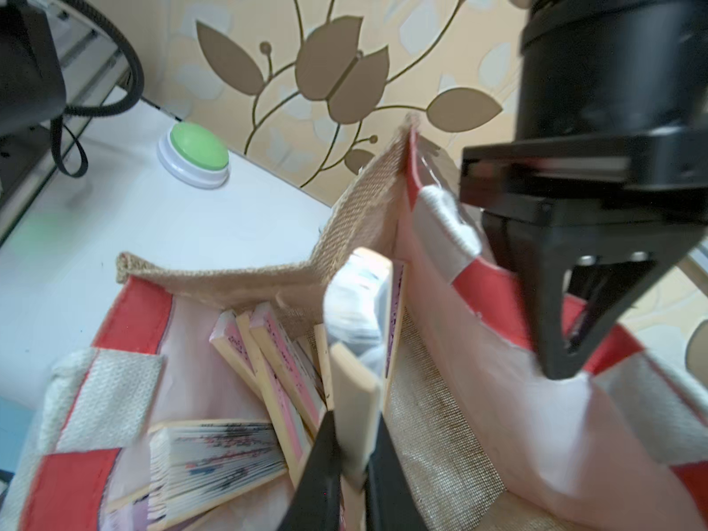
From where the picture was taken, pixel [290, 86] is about 19.8 inches away.
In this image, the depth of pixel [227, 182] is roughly 17.2 inches.
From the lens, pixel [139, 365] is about 5.4 inches away.
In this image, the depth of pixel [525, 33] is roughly 4.6 inches.
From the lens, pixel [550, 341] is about 5.3 inches away.
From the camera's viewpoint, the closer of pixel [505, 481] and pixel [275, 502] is pixel [275, 502].
